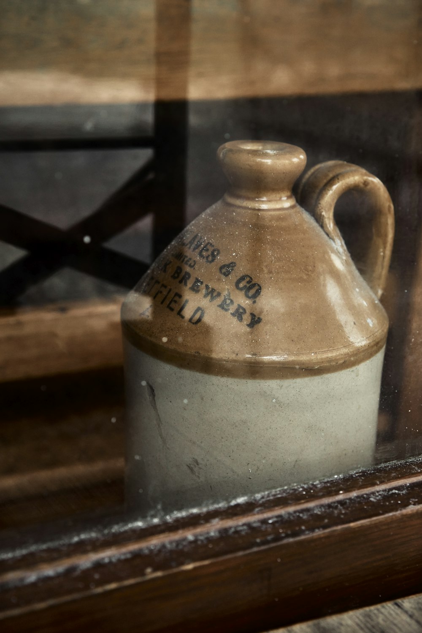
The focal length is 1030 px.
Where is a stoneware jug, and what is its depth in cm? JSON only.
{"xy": [256, 338], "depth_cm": 75.6}
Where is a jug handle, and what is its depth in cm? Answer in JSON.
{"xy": [324, 204], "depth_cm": 82.6}
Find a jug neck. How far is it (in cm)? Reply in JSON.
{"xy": [261, 173], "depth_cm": 78.1}
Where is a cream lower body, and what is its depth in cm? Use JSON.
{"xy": [240, 432], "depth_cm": 77.6}
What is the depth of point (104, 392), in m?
0.990
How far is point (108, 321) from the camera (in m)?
1.037
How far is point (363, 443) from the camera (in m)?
0.789
